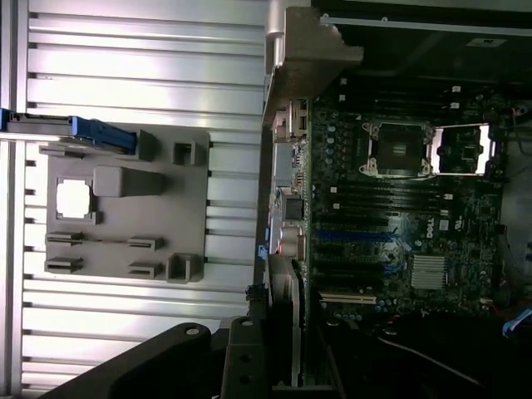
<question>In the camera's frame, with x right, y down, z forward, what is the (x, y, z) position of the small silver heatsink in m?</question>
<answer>[0.214, 0.083, 0.428]</answer>
